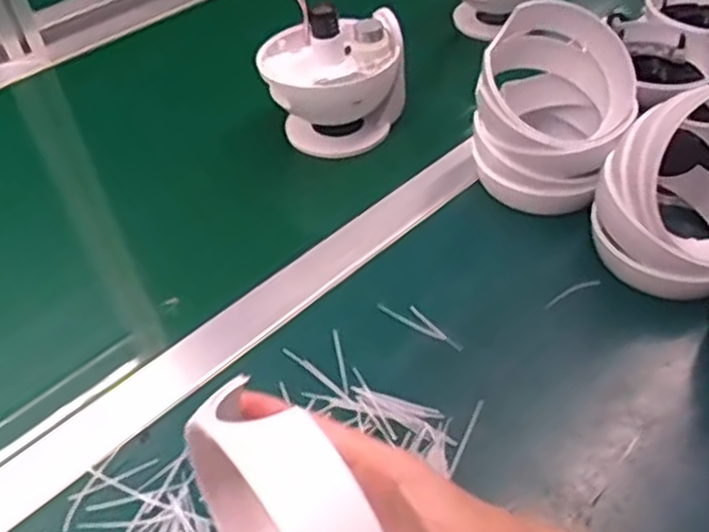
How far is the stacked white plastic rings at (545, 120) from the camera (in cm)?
59.2
